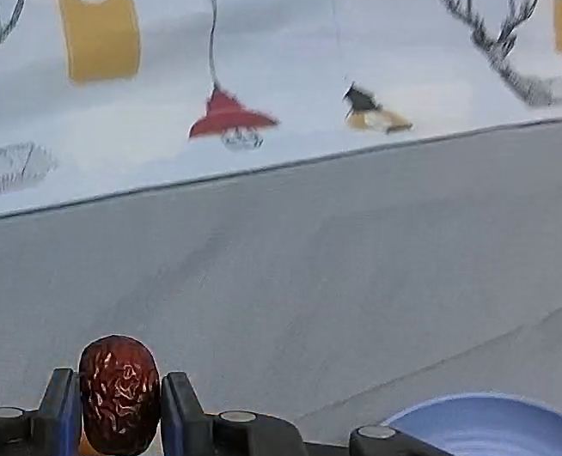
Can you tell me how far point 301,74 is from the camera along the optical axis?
1.910ft

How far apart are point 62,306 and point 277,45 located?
32.8cm

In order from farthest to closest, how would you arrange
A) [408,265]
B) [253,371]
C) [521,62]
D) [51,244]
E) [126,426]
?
[521,62] → [408,265] → [51,244] → [253,371] → [126,426]

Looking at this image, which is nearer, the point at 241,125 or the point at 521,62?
the point at 241,125

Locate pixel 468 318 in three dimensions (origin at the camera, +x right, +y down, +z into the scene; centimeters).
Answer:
(12.4, 5.7, 40.0)

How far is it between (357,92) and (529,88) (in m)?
0.242

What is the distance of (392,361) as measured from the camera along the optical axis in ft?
1.192

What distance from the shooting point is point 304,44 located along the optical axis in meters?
0.582

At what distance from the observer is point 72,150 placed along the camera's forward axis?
1.535 ft

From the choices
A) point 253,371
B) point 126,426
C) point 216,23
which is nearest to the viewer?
point 126,426

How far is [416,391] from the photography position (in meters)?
0.349

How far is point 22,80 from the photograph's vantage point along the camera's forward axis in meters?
0.460

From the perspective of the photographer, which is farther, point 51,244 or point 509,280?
point 509,280

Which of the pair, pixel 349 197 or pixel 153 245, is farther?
pixel 349 197

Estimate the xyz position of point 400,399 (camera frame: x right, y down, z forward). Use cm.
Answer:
(6.9, 9.4, 34.4)

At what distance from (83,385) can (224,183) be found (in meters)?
0.339

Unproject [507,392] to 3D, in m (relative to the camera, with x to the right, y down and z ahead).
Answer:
(0.139, 0.095, 0.356)

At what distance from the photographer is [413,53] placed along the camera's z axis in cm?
65.0

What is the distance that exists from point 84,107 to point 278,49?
18.9 centimetres

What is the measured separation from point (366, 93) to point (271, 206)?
0.677ft

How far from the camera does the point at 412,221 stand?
46.9 cm

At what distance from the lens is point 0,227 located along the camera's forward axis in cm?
39.6

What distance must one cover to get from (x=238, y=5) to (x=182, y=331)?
0.312 meters
